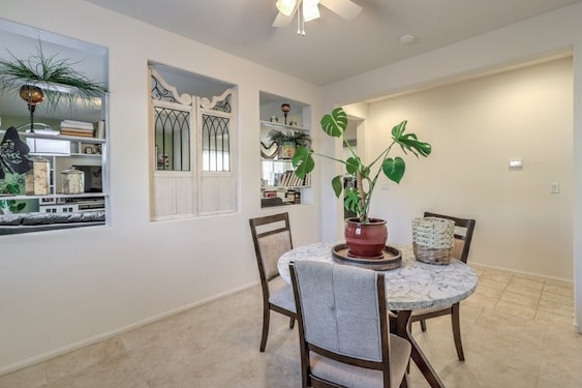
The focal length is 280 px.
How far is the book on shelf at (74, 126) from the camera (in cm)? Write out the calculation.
Edge pixels: (60, 124), (93, 126)
Physical size ≈ 24.6 cm
Size in the image = √((93 − 60)² + (126 − 124)²) = 33 px
Depth = focal length × physical size ÷ size in the image = 280 × 24.6 ÷ 33 = 208.7 cm
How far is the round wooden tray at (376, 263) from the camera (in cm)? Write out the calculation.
Edge pixels: (331, 255), (402, 259)
Physical size ≈ 38.2 cm
Size in the image = √((402 − 331)² + (259 − 255)²) = 71 px
Depth = focal length × physical size ÷ size in the image = 280 × 38.2 ÷ 71 = 150.6 cm
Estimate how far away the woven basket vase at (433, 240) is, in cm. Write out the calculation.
Edge pixels: (433, 217), (433, 264)
Physical size ≈ 26.0 cm
Size in the image = 264 − 217 = 47 px
Depth = focal length × physical size ÷ size in the image = 280 × 26.0 ÷ 47 = 154.9 cm
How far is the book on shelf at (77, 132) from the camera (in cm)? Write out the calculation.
Edge pixels: (59, 132), (94, 133)
Physical size ≈ 24.9 cm
Size in the image = √((94 − 59)² + (133 − 132)²) = 35 px
Depth = focal length × physical size ÷ size in the image = 280 × 24.9 ÷ 35 = 199.2 cm
